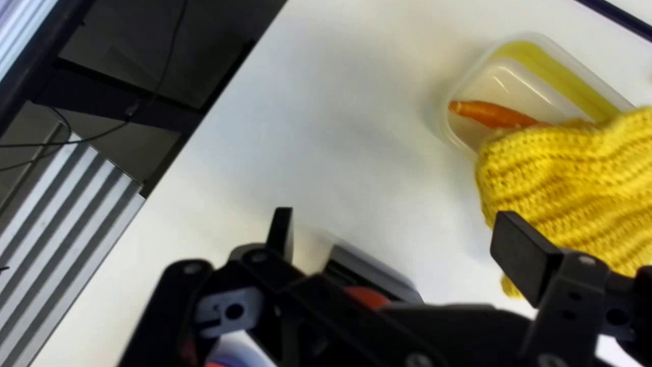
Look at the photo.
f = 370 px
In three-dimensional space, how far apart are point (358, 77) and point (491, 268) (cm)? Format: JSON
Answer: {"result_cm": 24.9}
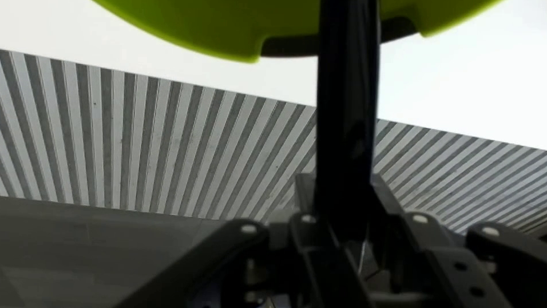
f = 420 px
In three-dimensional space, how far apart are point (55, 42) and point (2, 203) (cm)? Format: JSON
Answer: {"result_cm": 216.1}
